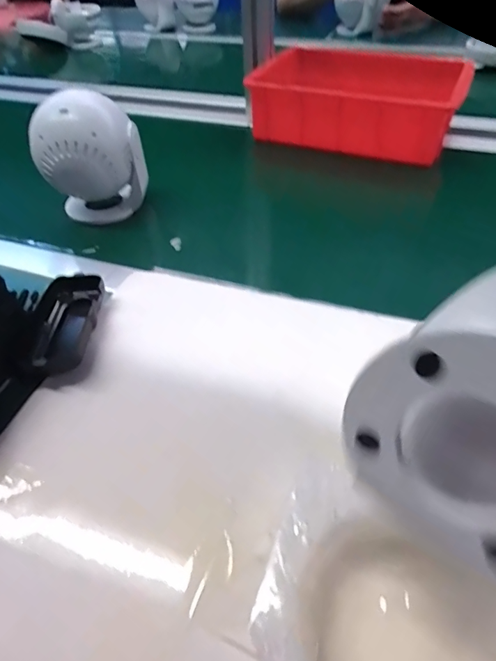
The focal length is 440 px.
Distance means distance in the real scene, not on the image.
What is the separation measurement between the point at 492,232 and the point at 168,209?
577 millimetres

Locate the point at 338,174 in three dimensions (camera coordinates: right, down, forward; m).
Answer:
(0.167, -0.286, 0.805)

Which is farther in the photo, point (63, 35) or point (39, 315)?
point (63, 35)

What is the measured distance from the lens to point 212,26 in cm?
119.1

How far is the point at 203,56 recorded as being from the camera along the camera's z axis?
48.93 inches

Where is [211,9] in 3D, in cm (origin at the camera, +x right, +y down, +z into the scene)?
(-9.7, -85.3, 116.3)

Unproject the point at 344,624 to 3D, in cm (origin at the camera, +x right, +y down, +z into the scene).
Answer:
(5.1, 15.5, 23.1)

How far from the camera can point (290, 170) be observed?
81.6 centimetres

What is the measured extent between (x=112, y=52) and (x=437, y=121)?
3.159 ft

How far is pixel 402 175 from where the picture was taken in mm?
768

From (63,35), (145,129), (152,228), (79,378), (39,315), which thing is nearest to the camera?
(79,378)

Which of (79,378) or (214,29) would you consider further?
(214,29)

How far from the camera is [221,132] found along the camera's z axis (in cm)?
75.1

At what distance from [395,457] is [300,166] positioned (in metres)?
0.728

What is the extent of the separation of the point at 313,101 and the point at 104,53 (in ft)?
2.716

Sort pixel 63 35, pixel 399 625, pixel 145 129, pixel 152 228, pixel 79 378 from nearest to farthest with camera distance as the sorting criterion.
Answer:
1. pixel 399 625
2. pixel 79 378
3. pixel 145 129
4. pixel 152 228
5. pixel 63 35

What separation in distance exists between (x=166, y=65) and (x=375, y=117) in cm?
89.4

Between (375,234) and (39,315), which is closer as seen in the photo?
(39,315)

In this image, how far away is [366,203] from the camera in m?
0.820

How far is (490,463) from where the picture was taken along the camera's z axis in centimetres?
16.5

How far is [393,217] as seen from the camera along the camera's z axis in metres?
0.813

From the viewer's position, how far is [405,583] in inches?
9.69

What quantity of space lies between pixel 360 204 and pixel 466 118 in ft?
0.733
